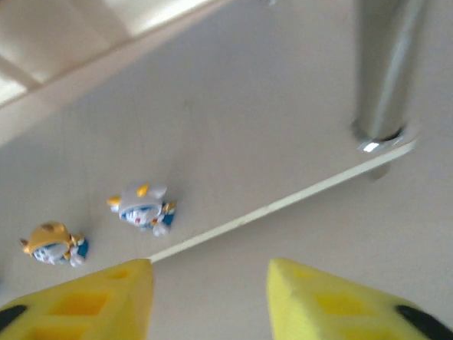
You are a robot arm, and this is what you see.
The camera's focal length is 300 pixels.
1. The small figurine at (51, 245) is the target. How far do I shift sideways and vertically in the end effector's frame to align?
left: 112mm, then down: 73mm
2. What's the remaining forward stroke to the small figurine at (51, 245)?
95mm
